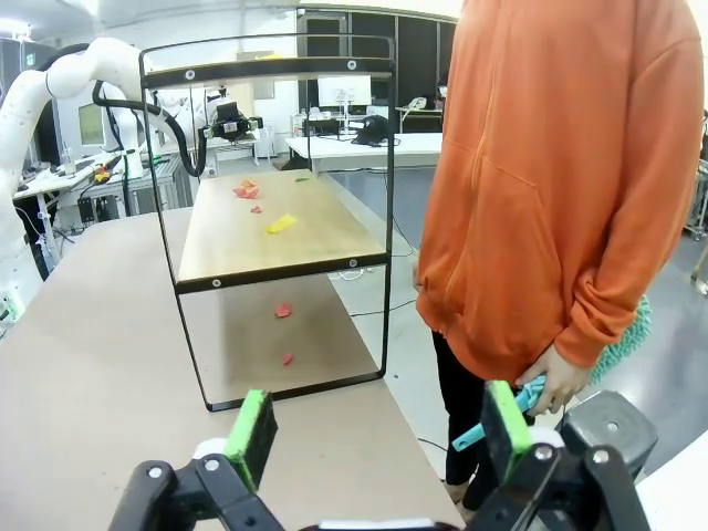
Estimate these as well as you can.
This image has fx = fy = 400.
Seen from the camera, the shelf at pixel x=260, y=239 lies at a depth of 41.4 centimeters.
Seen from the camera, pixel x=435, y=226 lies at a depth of 67.4 centimeters.
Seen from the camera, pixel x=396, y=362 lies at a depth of 177.2 centimeters.
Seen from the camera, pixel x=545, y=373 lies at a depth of 55.1 centimeters.
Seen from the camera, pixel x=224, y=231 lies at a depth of 43.6 centimeters.
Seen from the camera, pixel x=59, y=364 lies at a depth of 45.5 centimeters.
